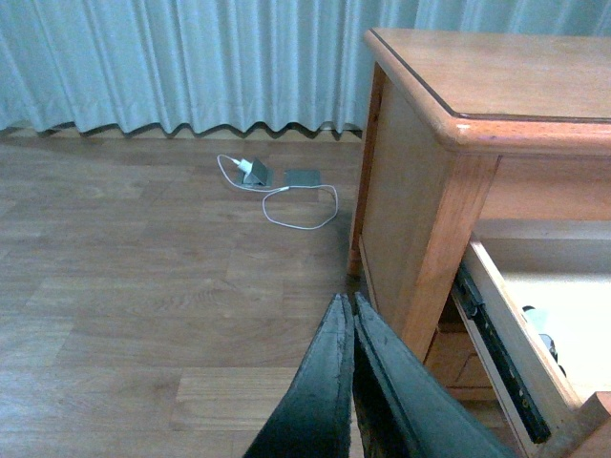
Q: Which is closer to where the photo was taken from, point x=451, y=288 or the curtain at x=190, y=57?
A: point x=451, y=288
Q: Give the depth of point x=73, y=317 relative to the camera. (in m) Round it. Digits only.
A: 0.8
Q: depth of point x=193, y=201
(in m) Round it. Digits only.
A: 1.2
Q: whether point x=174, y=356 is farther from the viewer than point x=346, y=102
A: No
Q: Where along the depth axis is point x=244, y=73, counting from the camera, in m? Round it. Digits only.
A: 1.4
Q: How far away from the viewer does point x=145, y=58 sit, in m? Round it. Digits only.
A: 1.4
